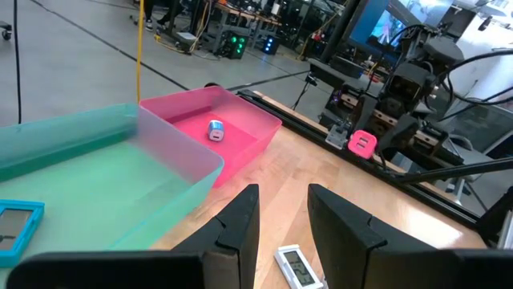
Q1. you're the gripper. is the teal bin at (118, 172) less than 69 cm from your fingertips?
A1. Yes.

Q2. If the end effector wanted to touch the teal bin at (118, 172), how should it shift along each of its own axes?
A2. 21.0 cm to the left, 10.3 cm down and 23.4 cm forward.

